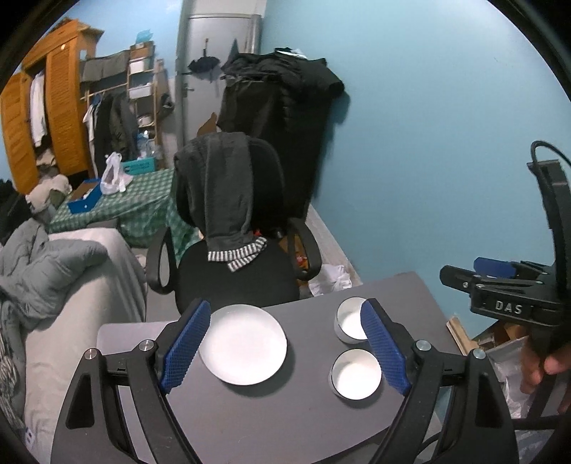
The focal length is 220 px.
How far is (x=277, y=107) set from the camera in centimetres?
83.0

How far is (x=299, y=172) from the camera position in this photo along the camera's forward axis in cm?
111.4

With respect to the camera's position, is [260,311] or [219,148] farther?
[219,148]

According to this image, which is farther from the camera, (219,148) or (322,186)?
(322,186)

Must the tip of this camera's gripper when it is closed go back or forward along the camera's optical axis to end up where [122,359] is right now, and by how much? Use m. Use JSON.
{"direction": "back", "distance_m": 0.071}

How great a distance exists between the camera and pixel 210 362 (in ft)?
1.160

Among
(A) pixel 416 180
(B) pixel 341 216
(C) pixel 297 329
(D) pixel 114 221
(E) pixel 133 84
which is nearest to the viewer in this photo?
(C) pixel 297 329

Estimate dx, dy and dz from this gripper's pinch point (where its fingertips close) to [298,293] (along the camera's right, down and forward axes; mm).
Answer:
(53, 159, 663)

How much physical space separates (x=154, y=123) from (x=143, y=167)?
44.5 centimetres

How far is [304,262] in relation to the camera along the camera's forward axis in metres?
1.098

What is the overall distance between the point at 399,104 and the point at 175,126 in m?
2.128

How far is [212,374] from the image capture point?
1.177ft

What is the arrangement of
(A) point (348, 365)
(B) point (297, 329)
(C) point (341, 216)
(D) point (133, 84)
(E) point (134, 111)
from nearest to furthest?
(A) point (348, 365)
(B) point (297, 329)
(C) point (341, 216)
(D) point (133, 84)
(E) point (134, 111)

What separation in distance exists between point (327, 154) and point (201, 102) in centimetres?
204.4

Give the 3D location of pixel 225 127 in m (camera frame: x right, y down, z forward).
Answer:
(-0.277, -0.531, 0.906)

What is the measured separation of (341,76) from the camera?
766 millimetres

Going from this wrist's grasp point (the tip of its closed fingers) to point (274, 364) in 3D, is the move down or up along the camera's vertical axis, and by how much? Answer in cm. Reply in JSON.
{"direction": "down", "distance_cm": 20.6}

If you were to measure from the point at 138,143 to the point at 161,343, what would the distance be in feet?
6.648

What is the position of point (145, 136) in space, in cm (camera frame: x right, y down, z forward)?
(-118.6, -89.5, 143.7)

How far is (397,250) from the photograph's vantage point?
71.0cm

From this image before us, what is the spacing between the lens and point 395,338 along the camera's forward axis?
77mm

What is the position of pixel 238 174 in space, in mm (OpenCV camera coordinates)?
(-173, -252, 785)

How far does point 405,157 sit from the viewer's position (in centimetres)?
59.5

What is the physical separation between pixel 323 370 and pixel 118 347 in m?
0.454

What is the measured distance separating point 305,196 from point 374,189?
52.9 centimetres

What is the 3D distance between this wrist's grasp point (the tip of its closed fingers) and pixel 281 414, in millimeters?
349

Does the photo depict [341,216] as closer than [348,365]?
No
